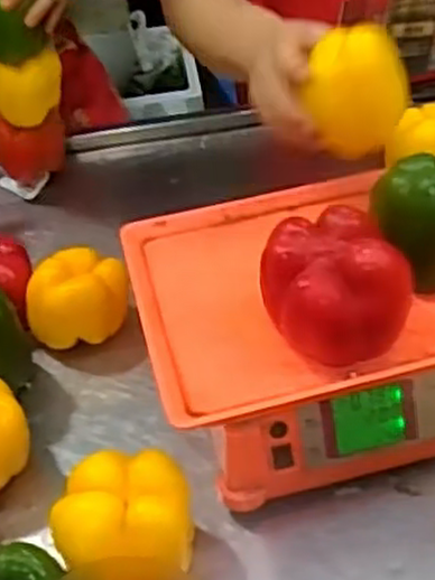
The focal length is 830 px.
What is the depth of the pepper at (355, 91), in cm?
65.2
